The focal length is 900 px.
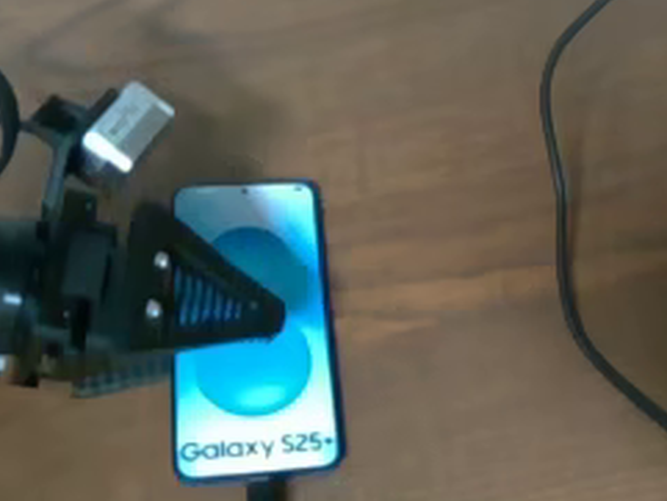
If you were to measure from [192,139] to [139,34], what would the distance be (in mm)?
101

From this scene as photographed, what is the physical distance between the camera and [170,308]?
1.248 feet

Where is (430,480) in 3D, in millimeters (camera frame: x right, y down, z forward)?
(44, 103, 399)

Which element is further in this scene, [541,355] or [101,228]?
[541,355]

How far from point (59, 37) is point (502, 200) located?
13.02 inches

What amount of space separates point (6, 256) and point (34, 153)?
231 mm

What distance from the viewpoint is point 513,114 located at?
47.6cm

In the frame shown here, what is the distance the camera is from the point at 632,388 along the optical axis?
386mm

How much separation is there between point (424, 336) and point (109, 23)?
319mm

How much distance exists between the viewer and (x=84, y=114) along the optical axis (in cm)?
40.7

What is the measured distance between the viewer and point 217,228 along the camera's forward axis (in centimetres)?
47.9

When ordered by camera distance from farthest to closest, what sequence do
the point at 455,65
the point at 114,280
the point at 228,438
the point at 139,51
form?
the point at 139,51
the point at 455,65
the point at 228,438
the point at 114,280

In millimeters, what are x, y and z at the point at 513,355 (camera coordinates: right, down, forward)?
(85, 49, 414)

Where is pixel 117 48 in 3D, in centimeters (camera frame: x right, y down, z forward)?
(-13.5, -12.8, 59.4)

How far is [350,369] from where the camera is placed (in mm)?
438

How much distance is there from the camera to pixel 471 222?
45.4 centimetres

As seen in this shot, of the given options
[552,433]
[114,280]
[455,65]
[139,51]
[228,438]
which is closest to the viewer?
[114,280]

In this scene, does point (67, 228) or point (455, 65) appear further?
point (455, 65)

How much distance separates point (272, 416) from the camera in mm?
429

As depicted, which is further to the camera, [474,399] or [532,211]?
[532,211]

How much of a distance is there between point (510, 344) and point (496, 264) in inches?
1.71

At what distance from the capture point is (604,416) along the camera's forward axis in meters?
0.39

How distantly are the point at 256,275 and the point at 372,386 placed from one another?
3.27 inches
